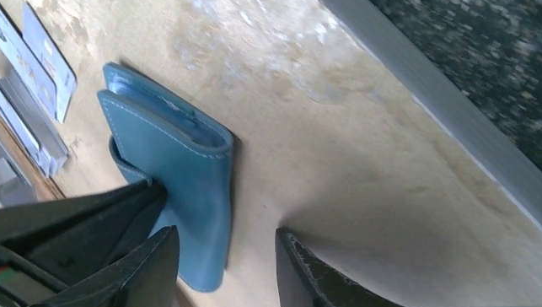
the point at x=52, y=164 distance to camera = 312 millimeters
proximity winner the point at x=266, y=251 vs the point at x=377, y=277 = the point at x=377, y=277
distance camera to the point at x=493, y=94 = 93 millimeters
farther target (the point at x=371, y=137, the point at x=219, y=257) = the point at x=219, y=257
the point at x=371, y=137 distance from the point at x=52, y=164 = 308 millimeters
